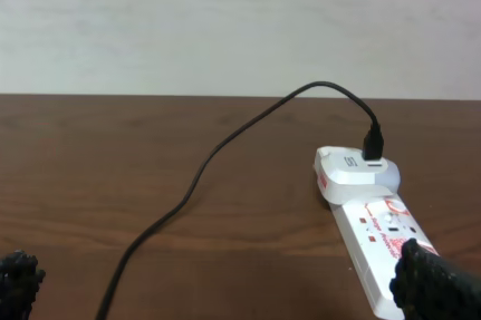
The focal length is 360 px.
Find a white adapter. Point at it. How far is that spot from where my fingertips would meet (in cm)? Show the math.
Where the fingertips would meet: at (205, 283), depth ≈ 9.5 cm
White adapter: at (359, 183), depth ≈ 32.8 cm
Ahead = object depth - fingertip depth = 32.8 - 9.5 = 23.3 cm
Right of the fingertips ≈ 14.0 cm
Down from the fingertips ≈ -0.5 cm
Straight-line distance = √(ahead² + right² + down²) = √(23.3² + 14.0² + (-0.5)²) = 27.2 cm
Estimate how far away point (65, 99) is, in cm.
61.8
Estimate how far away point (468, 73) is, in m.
0.591
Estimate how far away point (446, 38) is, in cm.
56.5
